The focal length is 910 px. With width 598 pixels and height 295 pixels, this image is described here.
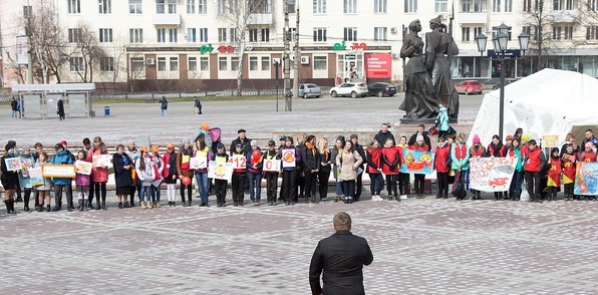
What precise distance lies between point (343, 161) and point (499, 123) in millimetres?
6055

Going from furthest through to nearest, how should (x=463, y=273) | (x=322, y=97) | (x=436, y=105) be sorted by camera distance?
1. (x=322, y=97)
2. (x=436, y=105)
3. (x=463, y=273)

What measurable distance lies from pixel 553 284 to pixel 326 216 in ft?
23.5

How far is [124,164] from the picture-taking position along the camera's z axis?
65.1 ft

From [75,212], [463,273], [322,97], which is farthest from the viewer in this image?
[322,97]

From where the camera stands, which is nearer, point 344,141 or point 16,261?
point 16,261

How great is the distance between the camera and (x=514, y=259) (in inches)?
534

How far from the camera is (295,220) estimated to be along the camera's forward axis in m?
18.1

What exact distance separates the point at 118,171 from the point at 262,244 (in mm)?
5687

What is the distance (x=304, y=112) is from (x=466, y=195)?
3451cm

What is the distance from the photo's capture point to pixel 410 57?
84.7 ft

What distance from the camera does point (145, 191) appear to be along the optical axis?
20.5 m

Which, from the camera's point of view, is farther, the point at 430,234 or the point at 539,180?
the point at 539,180

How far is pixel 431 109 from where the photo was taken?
25.9 m

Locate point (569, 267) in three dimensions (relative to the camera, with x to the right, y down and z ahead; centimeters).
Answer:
(390, 173, 1298)

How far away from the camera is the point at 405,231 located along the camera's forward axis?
16.5 metres

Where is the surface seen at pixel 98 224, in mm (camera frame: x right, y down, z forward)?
(-3958, 1520, 18054)

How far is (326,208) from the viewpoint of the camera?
776 inches

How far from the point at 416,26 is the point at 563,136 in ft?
17.0

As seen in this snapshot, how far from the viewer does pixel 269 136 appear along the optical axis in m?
35.8

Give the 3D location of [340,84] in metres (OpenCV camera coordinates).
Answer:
(3.61, -5.42, 78.58)

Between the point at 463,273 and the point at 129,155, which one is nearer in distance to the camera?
the point at 463,273

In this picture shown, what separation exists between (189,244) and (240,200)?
5127mm
